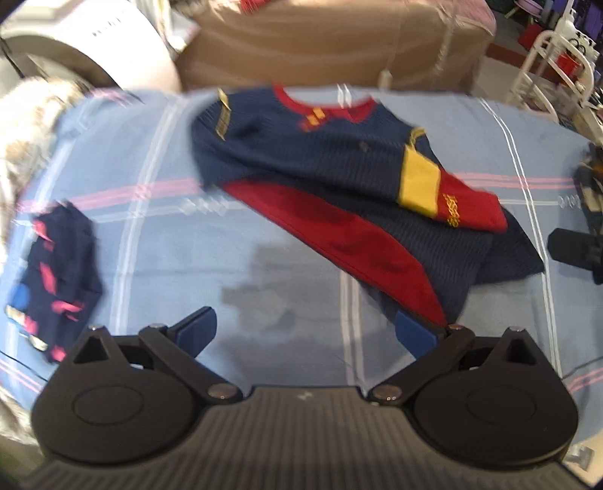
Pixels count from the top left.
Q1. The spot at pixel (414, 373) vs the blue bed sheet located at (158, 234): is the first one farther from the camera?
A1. No

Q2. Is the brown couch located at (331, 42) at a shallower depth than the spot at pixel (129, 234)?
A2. No

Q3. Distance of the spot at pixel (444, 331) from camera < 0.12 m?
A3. Yes

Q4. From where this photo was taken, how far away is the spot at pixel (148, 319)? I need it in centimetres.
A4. Roughly 30.1 cm.

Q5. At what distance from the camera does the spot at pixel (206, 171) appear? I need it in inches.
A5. Its depth is about 13.7 in.

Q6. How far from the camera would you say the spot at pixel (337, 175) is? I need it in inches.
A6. Roughly 11.7 in.

